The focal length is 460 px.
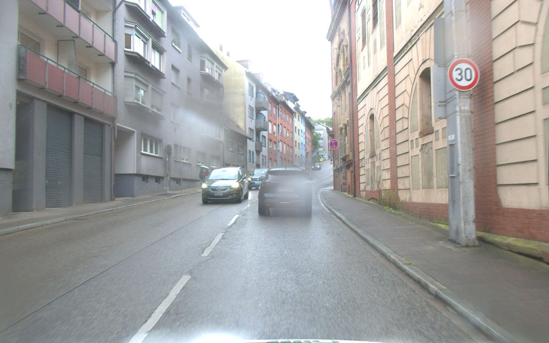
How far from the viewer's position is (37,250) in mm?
9352

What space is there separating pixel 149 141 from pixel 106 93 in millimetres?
6265

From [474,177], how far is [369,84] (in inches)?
431

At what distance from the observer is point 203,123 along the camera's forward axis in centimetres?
4378

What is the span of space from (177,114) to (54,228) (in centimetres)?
2302

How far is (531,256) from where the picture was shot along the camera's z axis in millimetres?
7291

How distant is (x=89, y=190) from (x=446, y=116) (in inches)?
691

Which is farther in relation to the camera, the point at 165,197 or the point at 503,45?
the point at 165,197

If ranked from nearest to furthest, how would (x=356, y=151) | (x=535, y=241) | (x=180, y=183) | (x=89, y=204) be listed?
(x=535, y=241) < (x=89, y=204) < (x=356, y=151) < (x=180, y=183)

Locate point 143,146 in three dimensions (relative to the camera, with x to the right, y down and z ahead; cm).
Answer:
(-854, -136, 2918)

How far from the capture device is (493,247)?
8.20 metres

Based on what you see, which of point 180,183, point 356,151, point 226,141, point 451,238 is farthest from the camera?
point 226,141

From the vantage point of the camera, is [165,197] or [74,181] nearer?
[74,181]

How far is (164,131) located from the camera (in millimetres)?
32393

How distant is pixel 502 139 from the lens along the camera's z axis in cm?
845

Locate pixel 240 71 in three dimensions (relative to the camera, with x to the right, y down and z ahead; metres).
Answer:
(-4.71, -11.50, 57.29)

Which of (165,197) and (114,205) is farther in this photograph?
(165,197)

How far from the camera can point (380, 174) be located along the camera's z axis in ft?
60.4

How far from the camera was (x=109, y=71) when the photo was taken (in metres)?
24.3

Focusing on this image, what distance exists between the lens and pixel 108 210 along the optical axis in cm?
1931

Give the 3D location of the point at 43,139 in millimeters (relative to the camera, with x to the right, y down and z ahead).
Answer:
(-8939, -1075, 17480)

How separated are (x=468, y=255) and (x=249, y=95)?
52.7 meters

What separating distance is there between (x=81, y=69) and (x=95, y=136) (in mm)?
3316
